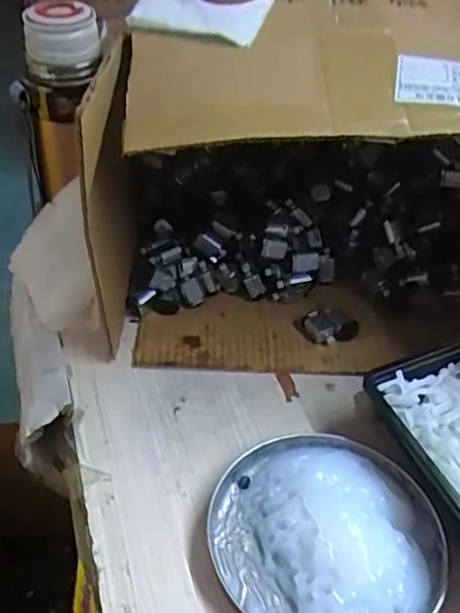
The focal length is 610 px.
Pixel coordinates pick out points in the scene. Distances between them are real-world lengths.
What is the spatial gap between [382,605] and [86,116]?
1.071 ft

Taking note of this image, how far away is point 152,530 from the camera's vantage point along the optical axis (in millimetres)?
385

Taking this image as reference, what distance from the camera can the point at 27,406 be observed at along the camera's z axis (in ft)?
1.534

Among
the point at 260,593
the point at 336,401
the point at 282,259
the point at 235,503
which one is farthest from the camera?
the point at 282,259

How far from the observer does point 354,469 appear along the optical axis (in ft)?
1.332

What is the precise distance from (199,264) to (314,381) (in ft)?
0.476

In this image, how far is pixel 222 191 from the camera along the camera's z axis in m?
0.561

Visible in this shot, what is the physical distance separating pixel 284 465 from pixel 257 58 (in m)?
0.269

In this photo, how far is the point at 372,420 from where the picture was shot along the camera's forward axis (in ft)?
1.517

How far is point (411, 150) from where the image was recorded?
0.569 m

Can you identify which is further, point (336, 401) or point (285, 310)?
point (285, 310)

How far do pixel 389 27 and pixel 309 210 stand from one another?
0.162 meters

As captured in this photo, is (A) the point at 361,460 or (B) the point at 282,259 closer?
(A) the point at 361,460

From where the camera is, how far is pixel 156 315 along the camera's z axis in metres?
0.528

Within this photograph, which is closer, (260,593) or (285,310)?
(260,593)

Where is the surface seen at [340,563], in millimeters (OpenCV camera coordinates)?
(65, 151, 351)

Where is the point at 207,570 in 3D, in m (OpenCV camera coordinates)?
(-0.014, 0.164, 0.367)

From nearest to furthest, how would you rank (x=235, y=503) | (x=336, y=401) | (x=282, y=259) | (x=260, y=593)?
(x=260, y=593) < (x=235, y=503) < (x=336, y=401) < (x=282, y=259)

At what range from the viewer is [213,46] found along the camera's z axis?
0.396 m

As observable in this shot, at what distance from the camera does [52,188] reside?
1.662 feet

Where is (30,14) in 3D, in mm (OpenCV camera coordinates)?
(-140, -204, 435)

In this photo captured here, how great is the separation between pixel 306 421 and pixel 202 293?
0.499 feet

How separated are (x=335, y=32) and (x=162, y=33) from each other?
0.404 ft
